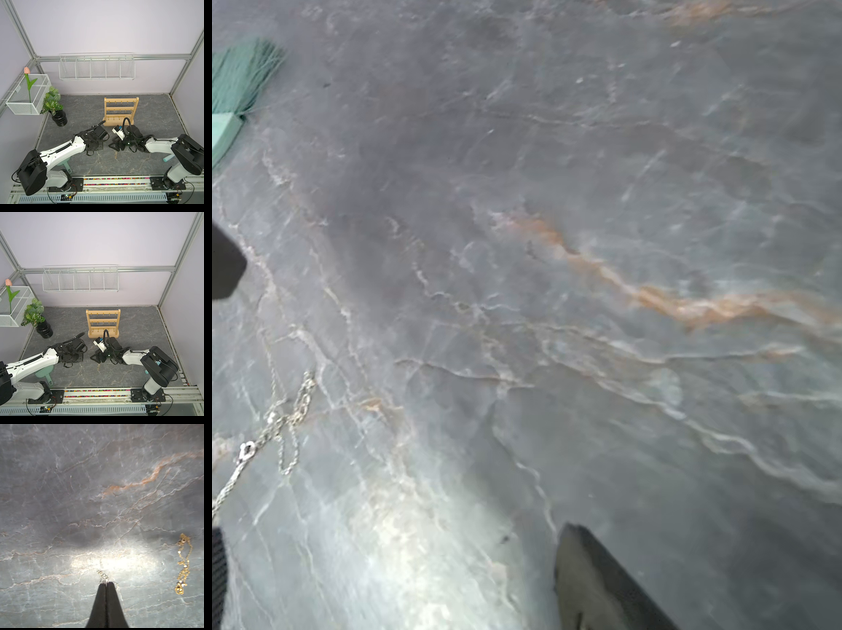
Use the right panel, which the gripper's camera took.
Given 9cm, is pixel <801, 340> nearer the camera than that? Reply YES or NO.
NO

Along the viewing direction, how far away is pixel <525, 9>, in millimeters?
235mm

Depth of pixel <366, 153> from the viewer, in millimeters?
234mm

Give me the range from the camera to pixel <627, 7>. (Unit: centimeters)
21.5cm

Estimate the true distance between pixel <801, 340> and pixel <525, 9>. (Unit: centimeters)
17.7cm

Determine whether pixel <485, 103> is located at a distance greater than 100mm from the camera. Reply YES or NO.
YES

